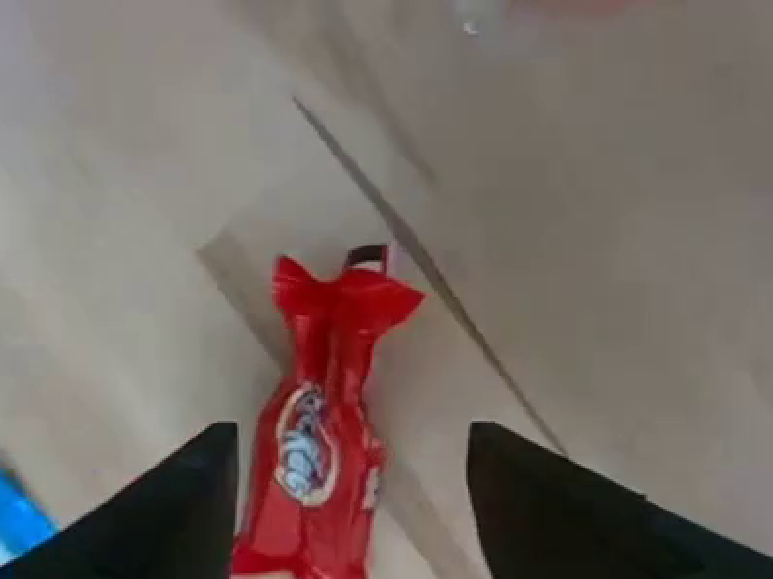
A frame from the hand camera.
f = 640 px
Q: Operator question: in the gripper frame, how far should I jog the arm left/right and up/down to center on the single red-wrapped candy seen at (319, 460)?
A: left by 8 mm / down by 21 mm
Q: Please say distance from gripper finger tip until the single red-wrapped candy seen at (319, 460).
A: about 41 mm
